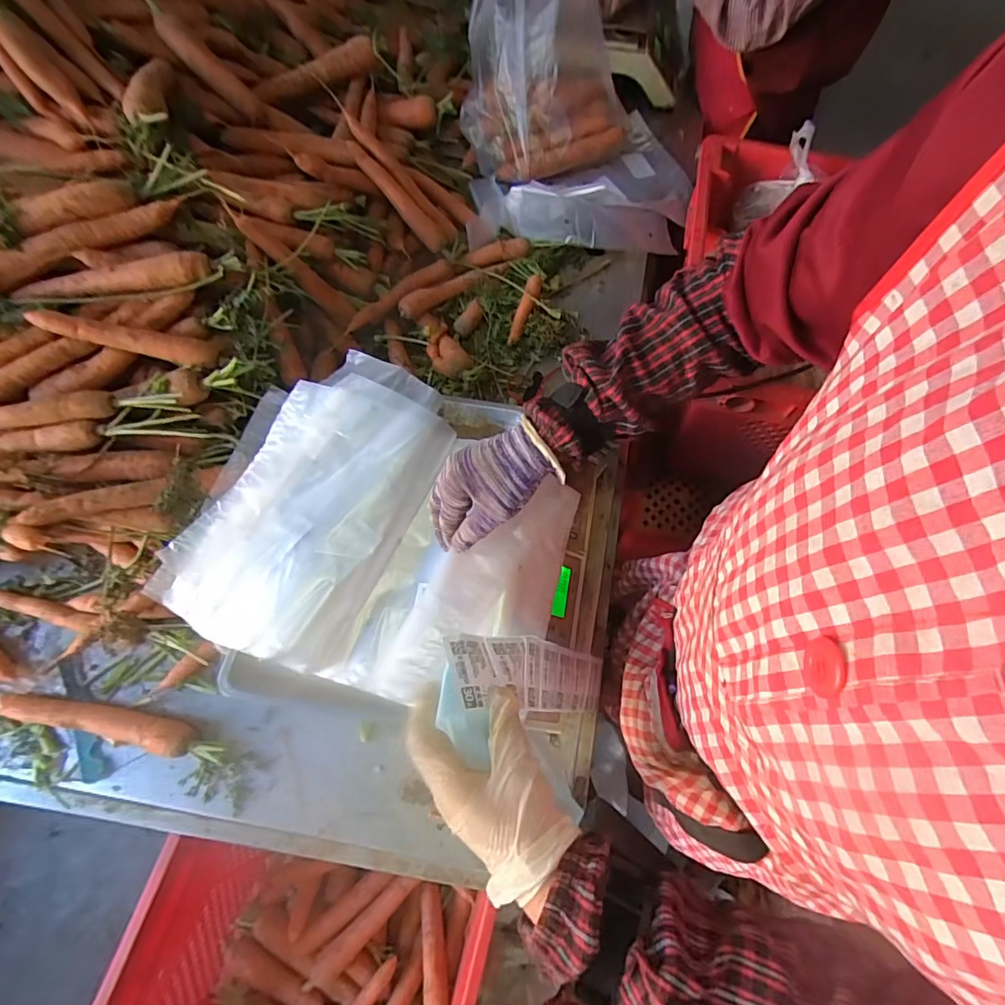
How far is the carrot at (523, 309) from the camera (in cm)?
72.1
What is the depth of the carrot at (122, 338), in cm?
52.7
